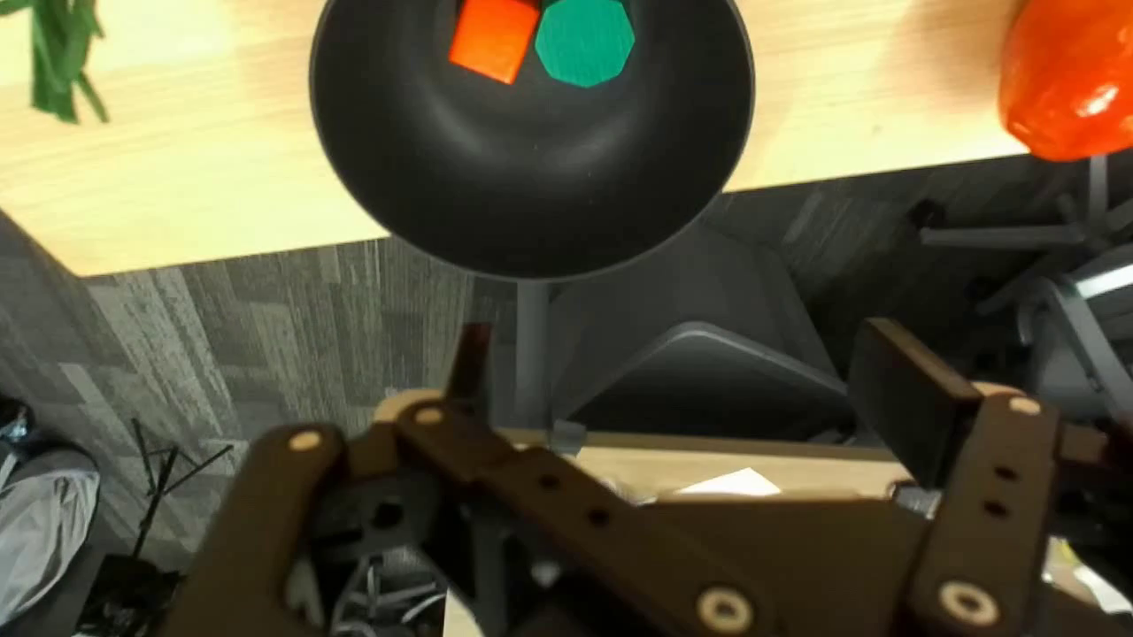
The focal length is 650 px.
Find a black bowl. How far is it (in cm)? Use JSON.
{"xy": [532, 213], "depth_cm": 32.2}
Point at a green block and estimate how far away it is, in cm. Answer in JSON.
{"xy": [584, 42], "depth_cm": 25.9}
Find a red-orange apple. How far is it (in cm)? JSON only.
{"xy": [1075, 85], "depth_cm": 25.5}
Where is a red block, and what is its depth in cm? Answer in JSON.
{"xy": [496, 36], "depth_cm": 26.9}
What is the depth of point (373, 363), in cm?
202.9
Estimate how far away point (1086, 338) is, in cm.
117.3
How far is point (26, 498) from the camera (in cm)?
212.7
